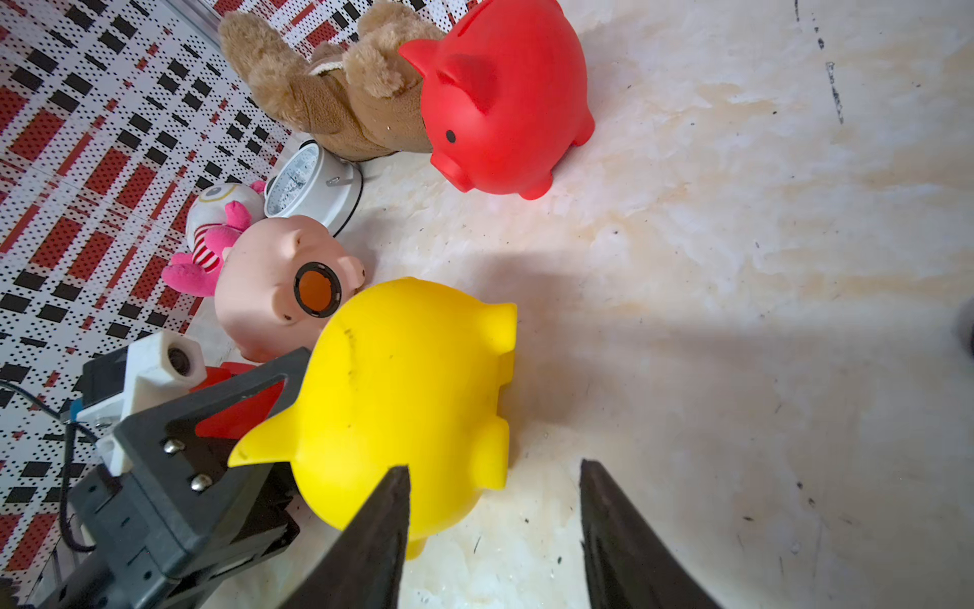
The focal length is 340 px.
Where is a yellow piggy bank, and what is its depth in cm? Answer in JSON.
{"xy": [411, 364], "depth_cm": 13.0}
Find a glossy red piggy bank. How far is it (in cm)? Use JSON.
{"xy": [505, 81], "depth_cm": 19.5}
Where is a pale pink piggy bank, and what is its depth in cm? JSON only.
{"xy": [289, 277], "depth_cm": 26.9}
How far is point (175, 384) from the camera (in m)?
0.20
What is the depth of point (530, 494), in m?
0.18
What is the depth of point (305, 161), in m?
0.42
